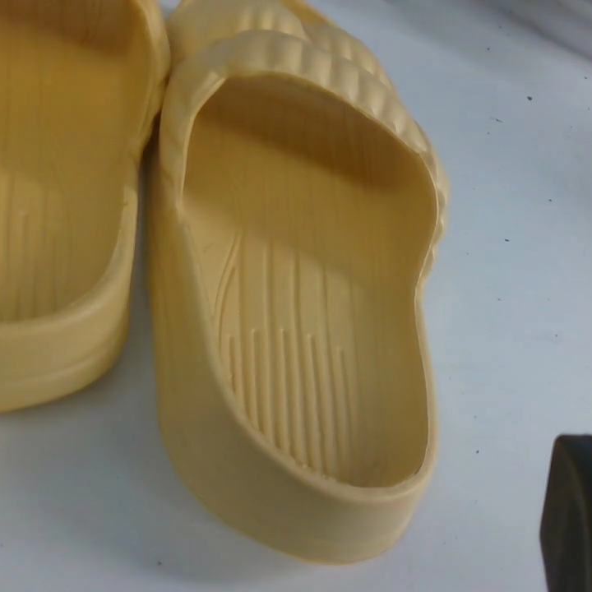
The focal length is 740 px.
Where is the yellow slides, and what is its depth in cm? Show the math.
Pixel: (295, 289)
Opposite edges: (150, 274), (423, 286)
Size in pixels = sqrt((423 - 150)^2 + (286 - 274)^2) = 273 px
Actual size ≈ 8.9 cm
Distance = focal length * actual size / size in pixels = 740 * 8.9 / 273 = 24.1 cm
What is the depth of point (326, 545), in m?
0.18
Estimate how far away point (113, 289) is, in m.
0.19
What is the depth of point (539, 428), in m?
0.27
